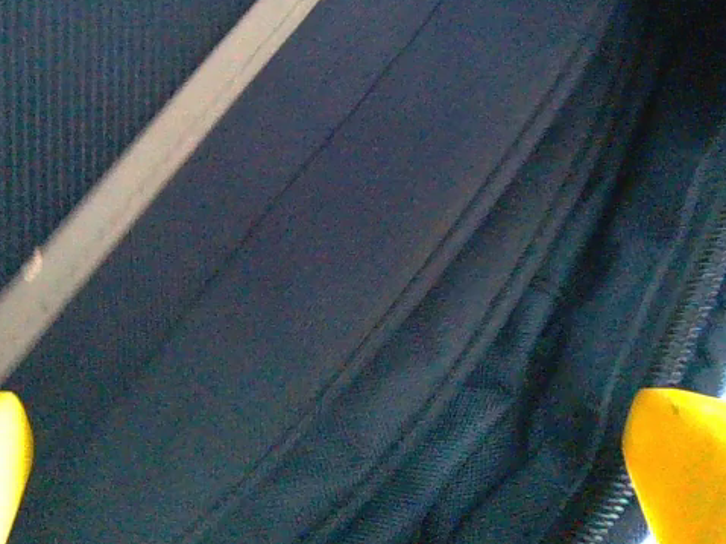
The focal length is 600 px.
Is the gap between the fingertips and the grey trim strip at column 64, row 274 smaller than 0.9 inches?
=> No
